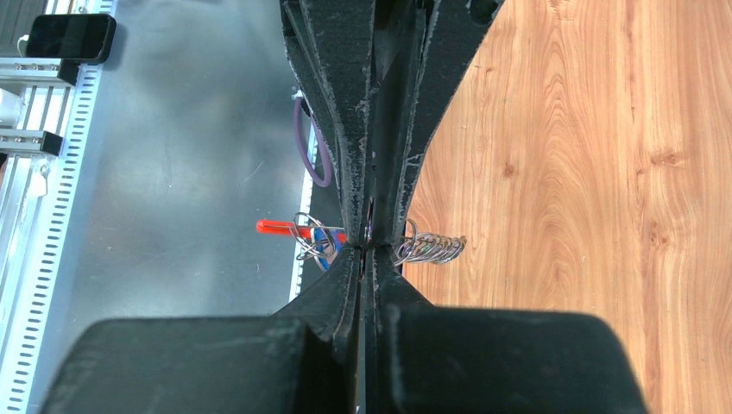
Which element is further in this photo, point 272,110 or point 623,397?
point 272,110

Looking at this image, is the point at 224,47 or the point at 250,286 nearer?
the point at 250,286

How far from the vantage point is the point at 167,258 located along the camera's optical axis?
18.96 inches

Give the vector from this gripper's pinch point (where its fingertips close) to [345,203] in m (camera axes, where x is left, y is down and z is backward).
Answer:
(-0.001, -0.019, 0.035)

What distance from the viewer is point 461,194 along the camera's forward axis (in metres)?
0.439

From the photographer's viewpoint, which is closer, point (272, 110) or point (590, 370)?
point (590, 370)

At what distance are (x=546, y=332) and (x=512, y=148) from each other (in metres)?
0.444

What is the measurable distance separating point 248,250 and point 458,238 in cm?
25.7

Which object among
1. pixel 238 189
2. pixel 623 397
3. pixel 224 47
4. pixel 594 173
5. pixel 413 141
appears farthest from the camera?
pixel 224 47

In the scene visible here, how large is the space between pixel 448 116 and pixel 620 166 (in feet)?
0.662

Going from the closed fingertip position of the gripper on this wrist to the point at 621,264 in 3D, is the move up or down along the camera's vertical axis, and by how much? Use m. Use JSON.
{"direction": "down", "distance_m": 0.047}

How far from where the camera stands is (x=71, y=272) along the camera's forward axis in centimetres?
50.0

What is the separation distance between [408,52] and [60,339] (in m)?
0.612

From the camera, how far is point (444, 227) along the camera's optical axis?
1.432 feet

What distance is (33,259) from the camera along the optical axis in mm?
513

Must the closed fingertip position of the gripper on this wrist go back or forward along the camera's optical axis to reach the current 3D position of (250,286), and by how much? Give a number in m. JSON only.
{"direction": "forward", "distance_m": 0.309}

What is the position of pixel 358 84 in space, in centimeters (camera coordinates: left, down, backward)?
(0.1, -2.8, -8.8)

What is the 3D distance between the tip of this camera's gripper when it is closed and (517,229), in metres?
0.330

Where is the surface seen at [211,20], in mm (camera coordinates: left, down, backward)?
(218, -268, -534)

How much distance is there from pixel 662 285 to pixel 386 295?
1.442 ft

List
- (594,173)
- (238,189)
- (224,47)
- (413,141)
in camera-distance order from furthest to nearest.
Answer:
(224,47)
(238,189)
(594,173)
(413,141)

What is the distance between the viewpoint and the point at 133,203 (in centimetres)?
50.3

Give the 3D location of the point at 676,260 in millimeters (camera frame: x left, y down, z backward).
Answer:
(-336, 60, -392)

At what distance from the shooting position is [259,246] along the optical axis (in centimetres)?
46.5

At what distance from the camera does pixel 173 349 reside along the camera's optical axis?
0.033 m

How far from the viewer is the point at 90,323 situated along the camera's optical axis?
0.484 metres

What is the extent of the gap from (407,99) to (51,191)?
633 mm
